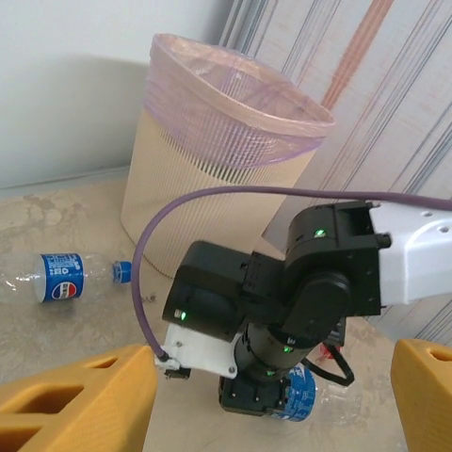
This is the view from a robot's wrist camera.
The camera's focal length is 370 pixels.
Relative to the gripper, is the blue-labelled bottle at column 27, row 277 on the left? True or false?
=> True.
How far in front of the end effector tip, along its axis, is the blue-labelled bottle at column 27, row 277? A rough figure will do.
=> Looking down the gripper's axis, the fingertips are behind the blue-labelled bottle at column 27, row 277 by 0.27 m.
